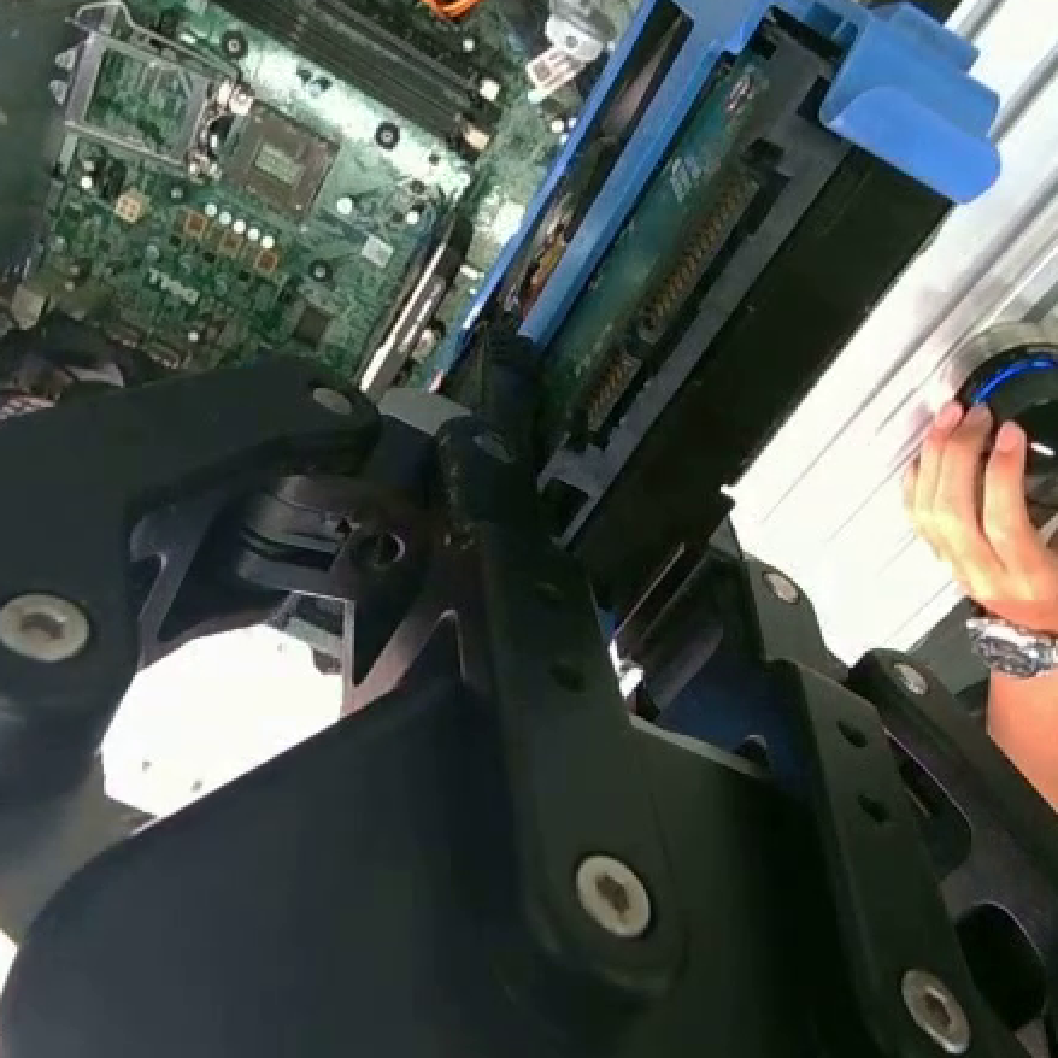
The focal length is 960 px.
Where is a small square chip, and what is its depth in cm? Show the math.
Location: (283, 160)
Edges: (240, 142), (319, 184)
Apparent size = sqrt((319 - 240)^2 + (184 - 142)^2) = 89 px
Physical size ≈ 3.9 cm
Distance = focal length * physical size / apparent size = 960 * 3.9 / 89 = 42.1 cm
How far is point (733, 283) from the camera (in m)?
0.11
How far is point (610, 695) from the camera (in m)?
0.08
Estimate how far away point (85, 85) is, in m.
0.40
